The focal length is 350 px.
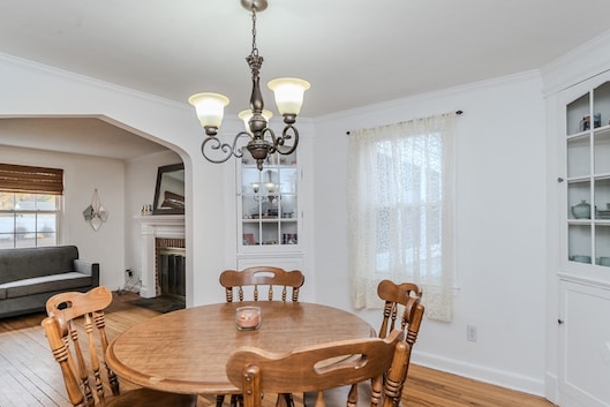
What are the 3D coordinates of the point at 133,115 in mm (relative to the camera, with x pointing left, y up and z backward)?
(1515, 775, -3173)

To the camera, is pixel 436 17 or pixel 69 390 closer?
pixel 69 390

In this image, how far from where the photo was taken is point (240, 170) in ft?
12.8

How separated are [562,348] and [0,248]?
22.9 ft

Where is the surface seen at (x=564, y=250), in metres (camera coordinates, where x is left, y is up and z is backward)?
(-1.89, -0.34, -2.47)

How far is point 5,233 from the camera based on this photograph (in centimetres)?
542

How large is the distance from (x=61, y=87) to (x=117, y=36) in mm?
899

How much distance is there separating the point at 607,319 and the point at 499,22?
1957 millimetres

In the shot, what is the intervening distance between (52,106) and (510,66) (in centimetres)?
345

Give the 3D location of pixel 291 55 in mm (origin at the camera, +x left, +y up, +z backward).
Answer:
(91, 1017, -2432)

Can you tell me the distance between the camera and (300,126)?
399 centimetres

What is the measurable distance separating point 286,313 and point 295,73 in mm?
1787

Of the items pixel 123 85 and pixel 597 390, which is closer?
pixel 597 390

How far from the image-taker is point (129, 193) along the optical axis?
6.63 metres

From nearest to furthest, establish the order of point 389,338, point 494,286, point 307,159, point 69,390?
point 389,338 → point 69,390 → point 494,286 → point 307,159

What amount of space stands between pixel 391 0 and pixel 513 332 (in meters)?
2.60

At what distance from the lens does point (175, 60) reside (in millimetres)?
2514

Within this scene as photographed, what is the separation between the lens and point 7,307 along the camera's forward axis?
471 cm

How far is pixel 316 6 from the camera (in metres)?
1.85

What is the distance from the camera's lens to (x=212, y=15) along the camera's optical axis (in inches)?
76.6

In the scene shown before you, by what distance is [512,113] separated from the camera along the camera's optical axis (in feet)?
9.11

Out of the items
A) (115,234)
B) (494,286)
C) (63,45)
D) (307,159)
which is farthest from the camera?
(115,234)

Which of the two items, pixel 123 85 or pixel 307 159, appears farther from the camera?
pixel 307 159
